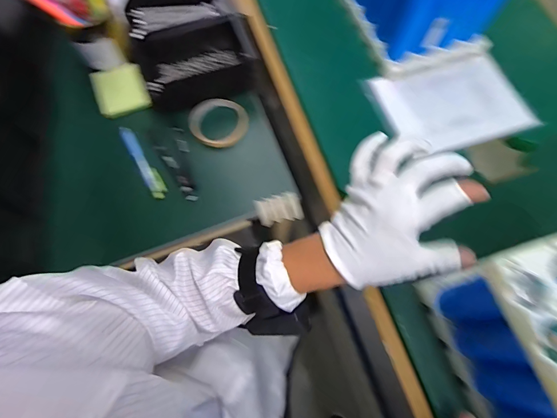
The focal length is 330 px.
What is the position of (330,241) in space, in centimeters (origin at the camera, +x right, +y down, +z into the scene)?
(4.9, 3.1, 30.9)

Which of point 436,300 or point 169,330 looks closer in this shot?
point 169,330

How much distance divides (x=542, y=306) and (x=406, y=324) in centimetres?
16.5

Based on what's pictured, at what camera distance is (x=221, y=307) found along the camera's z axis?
12.93 inches

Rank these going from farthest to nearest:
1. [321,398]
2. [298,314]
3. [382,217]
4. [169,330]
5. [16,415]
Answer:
[321,398]
[298,314]
[169,330]
[382,217]
[16,415]

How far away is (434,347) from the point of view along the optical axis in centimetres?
39.7

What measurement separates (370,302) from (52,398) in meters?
0.342

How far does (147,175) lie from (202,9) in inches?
12.55

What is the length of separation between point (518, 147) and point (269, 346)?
0.498 metres

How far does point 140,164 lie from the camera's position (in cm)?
50.4

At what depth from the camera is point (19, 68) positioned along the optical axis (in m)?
0.574

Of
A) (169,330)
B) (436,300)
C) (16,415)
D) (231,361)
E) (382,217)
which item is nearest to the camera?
(16,415)

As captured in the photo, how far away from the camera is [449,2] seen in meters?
0.441

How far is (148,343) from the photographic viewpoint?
29.0 cm

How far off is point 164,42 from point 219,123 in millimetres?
166

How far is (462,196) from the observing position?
10.43 inches

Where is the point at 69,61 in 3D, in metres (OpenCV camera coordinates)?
(-0.350, -0.246, 0.549)

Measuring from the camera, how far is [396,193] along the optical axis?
10.91 inches

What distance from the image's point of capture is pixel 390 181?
0.288 meters

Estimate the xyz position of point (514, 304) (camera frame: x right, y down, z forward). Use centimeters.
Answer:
(18.9, 7.6, 26.2)

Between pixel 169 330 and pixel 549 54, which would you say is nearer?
pixel 169 330

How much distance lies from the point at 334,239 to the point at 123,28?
1.632ft

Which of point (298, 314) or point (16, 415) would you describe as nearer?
point (16, 415)
